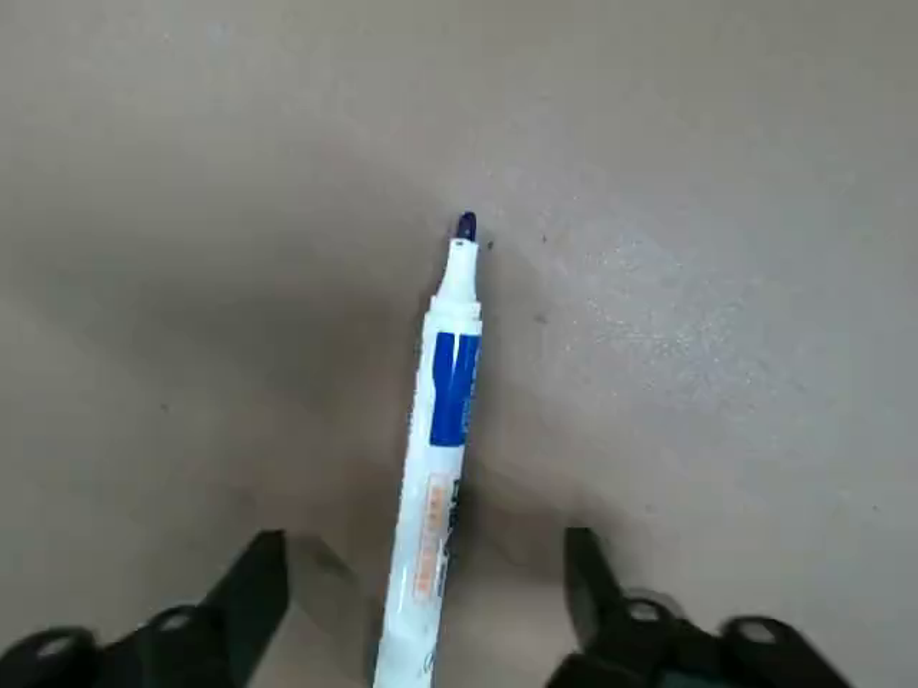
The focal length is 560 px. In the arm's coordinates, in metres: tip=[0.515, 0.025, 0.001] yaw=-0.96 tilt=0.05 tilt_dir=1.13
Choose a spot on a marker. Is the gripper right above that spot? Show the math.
Marker: at (436, 473)
Where the gripper would land: (430, 540)
Error right in the image ≈ 0.002 m
Error up in the image ≈ 0.024 m
Image right, in the arm's axes = (cos(yaw), sin(yaw)) = (cos(-0.96), sin(-0.96)) = (0.574, -0.819)
Image up, in the arm's axes = (-sin(yaw), cos(yaw)) = (0.819, 0.574)
Move = error right · image right + error up · image up = 0.002 · (0.574, -0.819) + 0.024 · (0.819, 0.574) = (0.021, 0.012) m
Goal = tip + move = (0.515, 0.025) + (0.021, 0.012) = (0.536, 0.037) m
Length of the move = √(0.021² + 0.012²) = 0.024 m
Lined up (within 0.02 m)? 0.024 ≥ 0.02, so no
